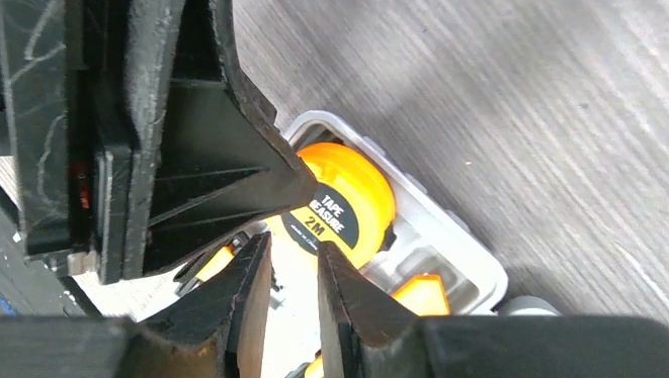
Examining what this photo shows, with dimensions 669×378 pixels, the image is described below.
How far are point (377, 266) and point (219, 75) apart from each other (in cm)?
14.6

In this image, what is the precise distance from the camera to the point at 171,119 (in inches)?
4.33

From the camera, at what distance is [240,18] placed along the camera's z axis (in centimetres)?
21.5

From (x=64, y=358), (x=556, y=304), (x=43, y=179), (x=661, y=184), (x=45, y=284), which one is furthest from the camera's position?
(x=45, y=284)

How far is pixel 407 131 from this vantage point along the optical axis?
8.29 inches

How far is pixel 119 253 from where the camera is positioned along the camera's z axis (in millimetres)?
112

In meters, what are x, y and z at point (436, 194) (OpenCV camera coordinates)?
(0.049, 0.003, 0.215)

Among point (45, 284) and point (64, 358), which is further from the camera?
point (45, 284)

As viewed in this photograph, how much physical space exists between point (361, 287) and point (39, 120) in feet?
0.249

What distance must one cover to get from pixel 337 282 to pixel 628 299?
172mm

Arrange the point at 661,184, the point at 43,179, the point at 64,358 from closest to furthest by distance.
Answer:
the point at 64,358
the point at 43,179
the point at 661,184

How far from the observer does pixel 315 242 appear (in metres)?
0.204

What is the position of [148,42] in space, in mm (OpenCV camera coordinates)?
(-36, -28, 81)

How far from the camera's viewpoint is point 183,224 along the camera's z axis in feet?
0.463

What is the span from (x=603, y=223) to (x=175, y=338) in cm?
19.8

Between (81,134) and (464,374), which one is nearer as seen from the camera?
(464,374)

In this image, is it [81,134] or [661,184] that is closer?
[81,134]

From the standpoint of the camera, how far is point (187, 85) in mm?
97

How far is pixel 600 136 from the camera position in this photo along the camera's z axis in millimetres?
193

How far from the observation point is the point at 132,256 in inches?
4.47

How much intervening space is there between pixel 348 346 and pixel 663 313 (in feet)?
0.658

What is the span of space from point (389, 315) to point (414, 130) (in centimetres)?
14.0

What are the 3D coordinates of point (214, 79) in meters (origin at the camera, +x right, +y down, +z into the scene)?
(-0.028, -0.026, 0.100)
